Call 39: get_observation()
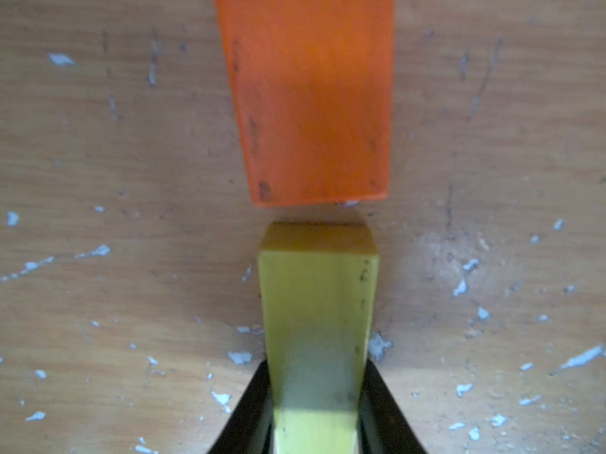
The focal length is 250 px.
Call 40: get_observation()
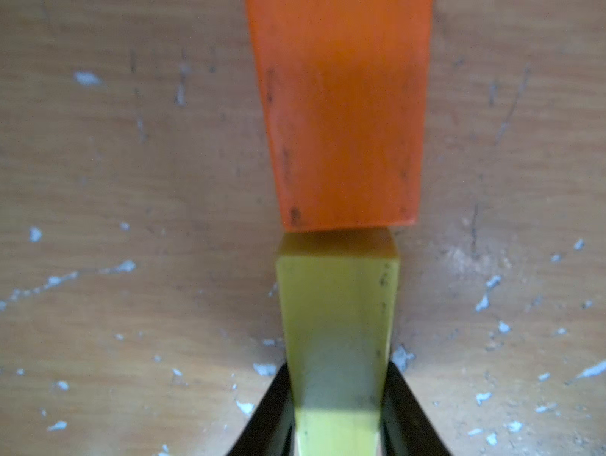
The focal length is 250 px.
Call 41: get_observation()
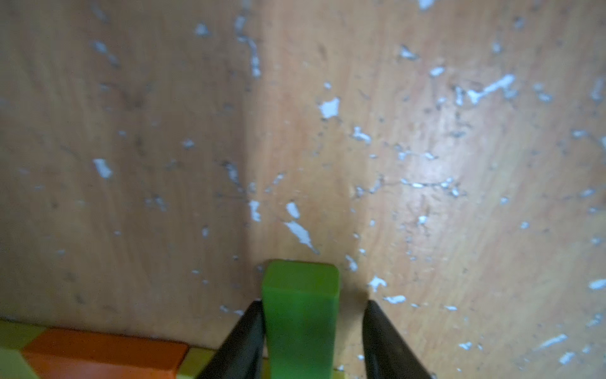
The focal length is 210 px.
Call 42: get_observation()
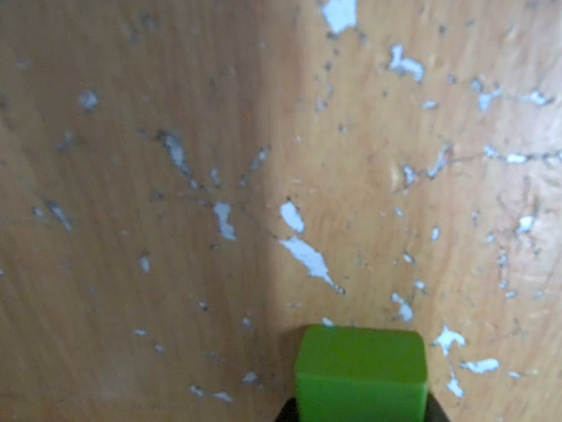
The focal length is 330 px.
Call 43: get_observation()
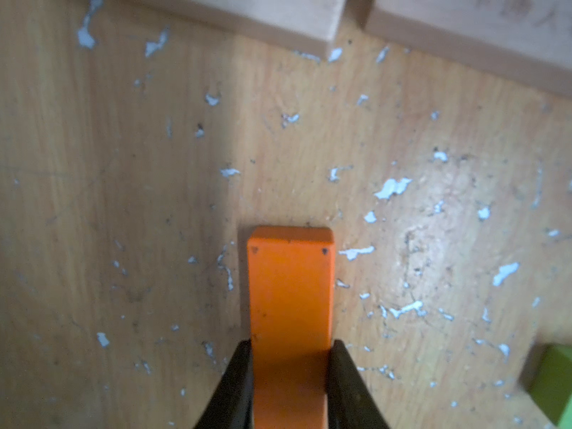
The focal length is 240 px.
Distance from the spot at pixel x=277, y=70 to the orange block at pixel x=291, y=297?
About 68 millimetres.
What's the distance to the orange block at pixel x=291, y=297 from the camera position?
About 79 millimetres.
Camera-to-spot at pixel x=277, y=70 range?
About 76 millimetres.
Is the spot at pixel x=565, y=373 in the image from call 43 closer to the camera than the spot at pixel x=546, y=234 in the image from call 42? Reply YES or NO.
NO.
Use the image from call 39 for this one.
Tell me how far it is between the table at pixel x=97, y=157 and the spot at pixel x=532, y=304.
About 131 millimetres.
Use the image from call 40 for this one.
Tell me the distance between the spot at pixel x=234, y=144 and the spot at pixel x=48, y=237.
About 61 millimetres.
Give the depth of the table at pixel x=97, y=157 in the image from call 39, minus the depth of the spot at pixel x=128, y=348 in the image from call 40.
-31 millimetres.
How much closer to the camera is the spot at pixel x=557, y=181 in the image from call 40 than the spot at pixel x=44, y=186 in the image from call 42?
28 millimetres.
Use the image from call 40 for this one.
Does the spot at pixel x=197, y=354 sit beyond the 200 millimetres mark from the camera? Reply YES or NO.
NO.
